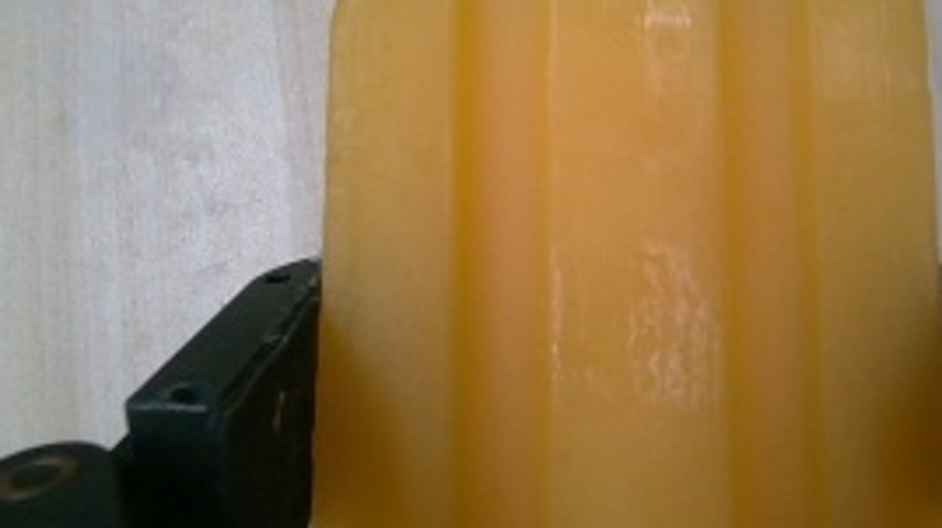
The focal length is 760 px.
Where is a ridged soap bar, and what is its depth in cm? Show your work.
Location: (632, 431)
Opposite edges: (327, 295), (936, 295)
Apparent span = 936 - 327 = 609 px
Physical span: about 6.5 cm
Distance = focal length * physical span / apparent span = 760 * 6.5 / 609 = 8.1 cm
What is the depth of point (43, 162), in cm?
17.5
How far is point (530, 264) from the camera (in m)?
0.078
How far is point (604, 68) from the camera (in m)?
0.079
